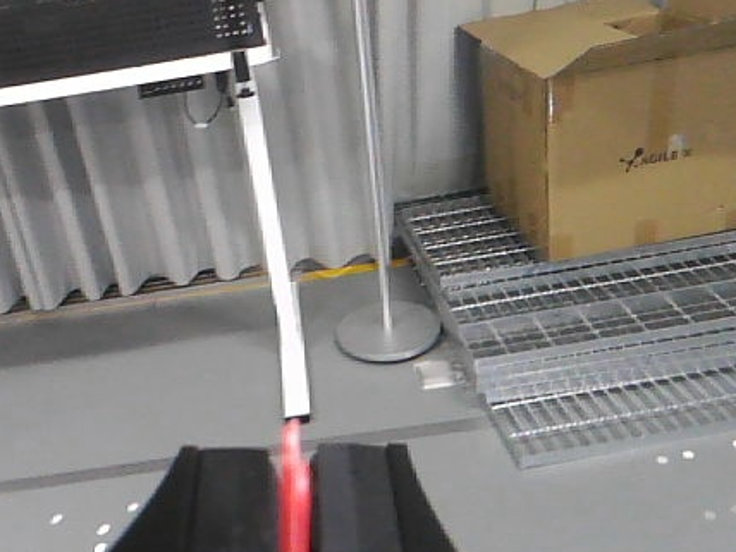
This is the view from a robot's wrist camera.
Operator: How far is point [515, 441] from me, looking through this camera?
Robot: The scene depth at point [515, 441] is 5.8 ft.
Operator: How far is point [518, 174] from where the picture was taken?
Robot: The distance between the lens and point [518, 174] is 7.0 ft.
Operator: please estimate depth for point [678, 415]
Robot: The image puts point [678, 415] at a depth of 5.9 ft.
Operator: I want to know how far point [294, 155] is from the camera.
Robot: Point [294, 155] is at a depth of 7.9 ft.
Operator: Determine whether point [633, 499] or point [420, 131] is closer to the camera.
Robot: Comparing how far point [633, 499] and point [420, 131] are from the camera, the nearer is point [633, 499].
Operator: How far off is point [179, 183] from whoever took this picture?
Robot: Along the camera's viewing axis, point [179, 183] is 7.8 ft out.
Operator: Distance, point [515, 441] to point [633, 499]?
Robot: The 3D distance between point [515, 441] and point [633, 499] comes to 0.8 ft.
